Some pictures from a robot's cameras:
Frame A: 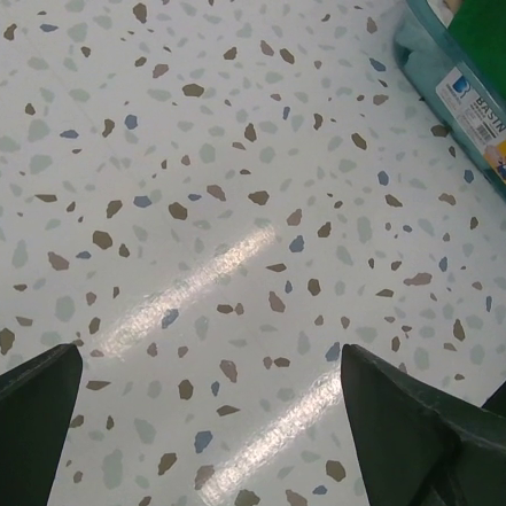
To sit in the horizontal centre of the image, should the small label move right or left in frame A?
left
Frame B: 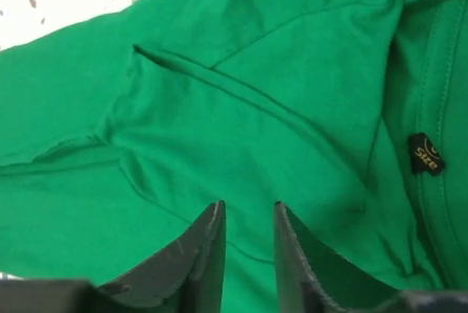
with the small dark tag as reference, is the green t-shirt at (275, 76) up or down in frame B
up
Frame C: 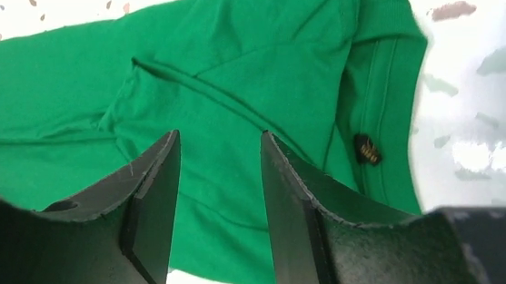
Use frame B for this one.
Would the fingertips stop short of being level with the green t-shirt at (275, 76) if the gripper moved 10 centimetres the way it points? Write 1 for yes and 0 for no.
0
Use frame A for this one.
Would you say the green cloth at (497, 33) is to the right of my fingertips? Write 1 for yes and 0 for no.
1
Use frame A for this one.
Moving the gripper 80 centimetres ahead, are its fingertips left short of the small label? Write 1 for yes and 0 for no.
0
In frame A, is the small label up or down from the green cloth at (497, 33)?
down
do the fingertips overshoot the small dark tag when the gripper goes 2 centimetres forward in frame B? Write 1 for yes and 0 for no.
0
